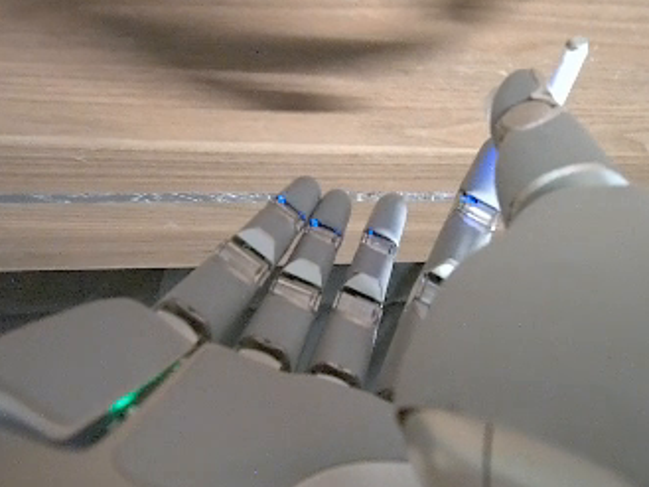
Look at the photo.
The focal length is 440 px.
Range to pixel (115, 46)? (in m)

That's 0.17 m.

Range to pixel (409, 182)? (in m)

That's 0.30 m.

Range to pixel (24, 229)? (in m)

That's 0.38 m.

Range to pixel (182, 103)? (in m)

That's 0.20 m.

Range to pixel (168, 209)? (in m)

That's 0.34 m.

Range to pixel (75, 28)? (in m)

That's 0.16 m.

